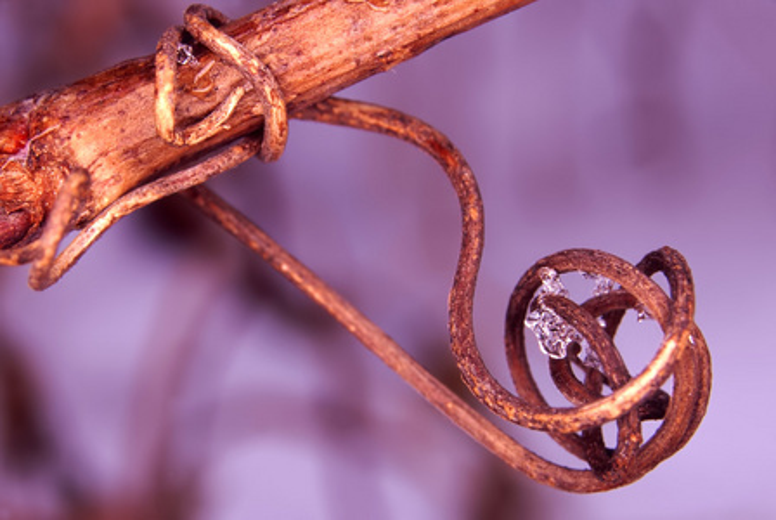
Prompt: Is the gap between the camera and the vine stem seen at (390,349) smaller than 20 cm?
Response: yes

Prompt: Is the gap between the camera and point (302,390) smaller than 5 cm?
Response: no

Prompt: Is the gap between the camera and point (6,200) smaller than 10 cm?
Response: yes

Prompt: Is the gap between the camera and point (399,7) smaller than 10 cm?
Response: yes

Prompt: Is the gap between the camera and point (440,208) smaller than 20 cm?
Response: yes

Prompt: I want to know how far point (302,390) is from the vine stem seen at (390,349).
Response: 2.1 cm

